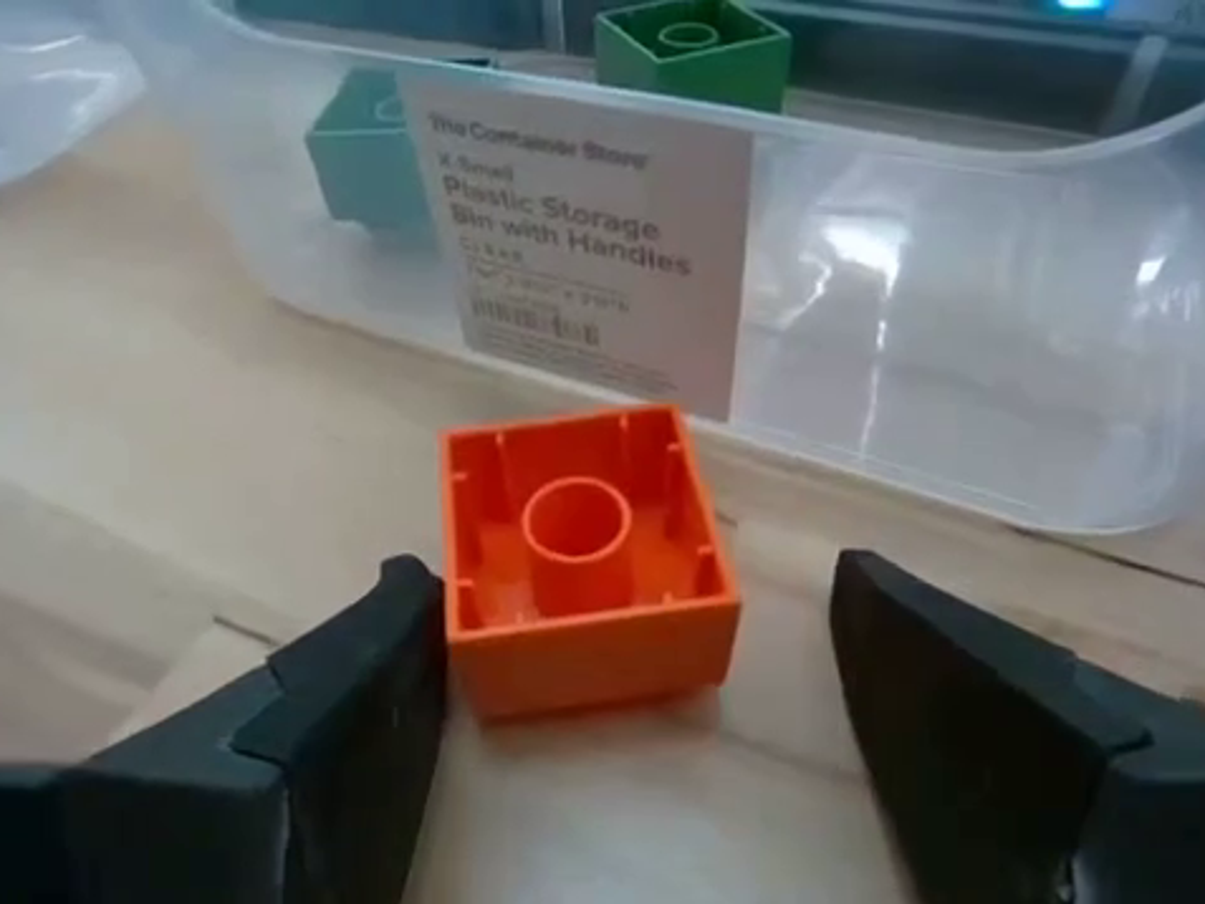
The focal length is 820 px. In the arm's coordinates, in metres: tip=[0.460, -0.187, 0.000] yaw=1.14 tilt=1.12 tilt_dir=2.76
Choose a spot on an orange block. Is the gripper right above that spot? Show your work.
Orange block: at (587, 561)
Where the gripper would land: (643, 598)
Gap right in the picture ≈ -0.006 m
Gap up in the picture ≈ -0.005 m (measured parallel to the ground, though from here the point appears above the landing spot)
Picture right, in the arm's axes = (cos(yaw), sin(yaw)) = (cos(1.14), sin(1.14)) = (0.418, 0.909)
Picture up, in the arm's axes = (-sin(yaw), cos(yaw)) = (-0.909, 0.418)
Move = gap right × picture right + gap up × picture up = -0.006 × (0.418, 0.909) + (-0.005) × (-0.909, 0.418) = (0.002, -0.008) m
Goal = tip + move = (0.460, -0.187) + (0.002, -0.008) = (0.462, -0.195) m
Length of the move = √(0.002² + (-0.008)²) = 0.008 m
Lined up (within 0.02 m)? 0.008 < 0.02, so yes
